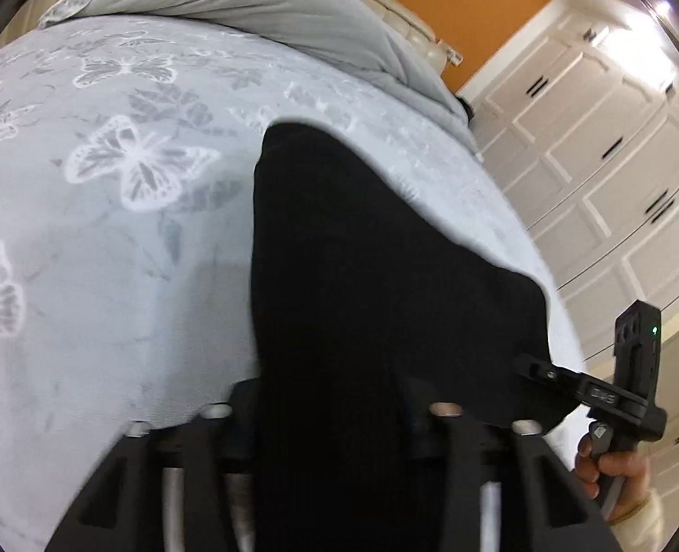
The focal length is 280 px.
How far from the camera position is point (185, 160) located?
164 millimetres

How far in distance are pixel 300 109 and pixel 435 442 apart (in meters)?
0.368

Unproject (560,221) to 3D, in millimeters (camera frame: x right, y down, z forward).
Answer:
(1198, -309, 1160)

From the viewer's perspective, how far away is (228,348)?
118 mm

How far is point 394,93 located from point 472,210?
595mm

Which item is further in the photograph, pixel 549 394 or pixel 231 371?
pixel 549 394

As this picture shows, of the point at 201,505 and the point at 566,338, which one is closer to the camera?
the point at 201,505

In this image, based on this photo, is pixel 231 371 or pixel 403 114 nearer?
pixel 231 371

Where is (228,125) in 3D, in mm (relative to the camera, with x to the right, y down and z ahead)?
(-99, -137, 213)

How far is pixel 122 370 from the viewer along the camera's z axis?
84mm

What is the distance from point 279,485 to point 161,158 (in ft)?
0.652

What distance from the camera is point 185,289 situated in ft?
0.395

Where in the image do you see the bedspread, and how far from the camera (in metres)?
(105, 255), 0.102 metres

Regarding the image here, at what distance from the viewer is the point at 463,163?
75.6 cm

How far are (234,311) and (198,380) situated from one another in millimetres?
39

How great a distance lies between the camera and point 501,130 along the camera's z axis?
1549 mm

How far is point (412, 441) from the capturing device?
6.6 centimetres

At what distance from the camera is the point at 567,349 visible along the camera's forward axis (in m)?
0.461
